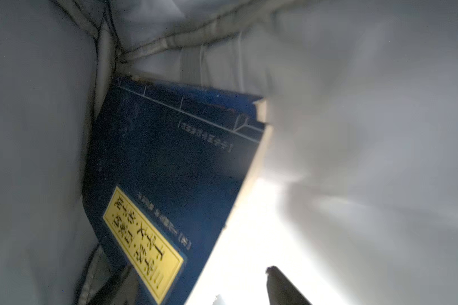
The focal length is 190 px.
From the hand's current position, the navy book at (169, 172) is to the left.
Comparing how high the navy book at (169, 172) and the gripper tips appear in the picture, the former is higher.
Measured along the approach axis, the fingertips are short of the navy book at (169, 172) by 5.5 cm.
